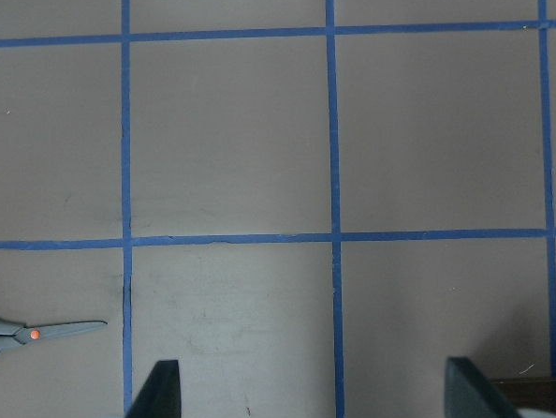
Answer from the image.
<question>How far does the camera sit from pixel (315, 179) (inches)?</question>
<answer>19.6</answer>
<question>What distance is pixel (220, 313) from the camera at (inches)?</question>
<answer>19.5</answer>
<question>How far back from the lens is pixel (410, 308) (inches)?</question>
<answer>19.2</answer>
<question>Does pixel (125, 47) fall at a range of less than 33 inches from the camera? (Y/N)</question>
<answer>Y</answer>
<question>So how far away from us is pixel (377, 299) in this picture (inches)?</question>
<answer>19.3</answer>
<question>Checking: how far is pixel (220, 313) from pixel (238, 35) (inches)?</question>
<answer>12.7</answer>
